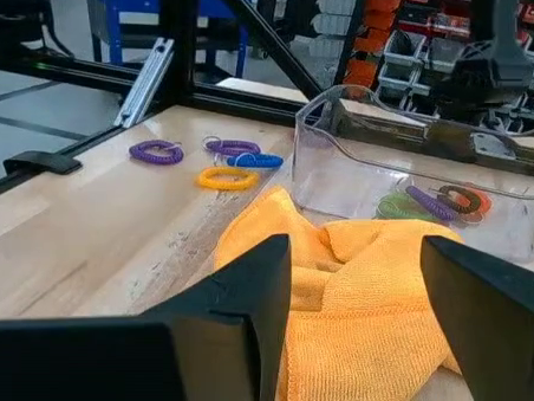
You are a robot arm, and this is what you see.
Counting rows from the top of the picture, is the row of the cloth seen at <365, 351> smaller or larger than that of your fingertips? The row number is larger for the cloth seen at <365, 351>.
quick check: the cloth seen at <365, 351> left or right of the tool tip It's right for the cloth seen at <365, 351>.
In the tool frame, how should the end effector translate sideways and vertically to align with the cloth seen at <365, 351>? The gripper should go 22 mm to the right and 122 mm down.
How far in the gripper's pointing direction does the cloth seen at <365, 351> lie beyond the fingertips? Around 89 mm to go.
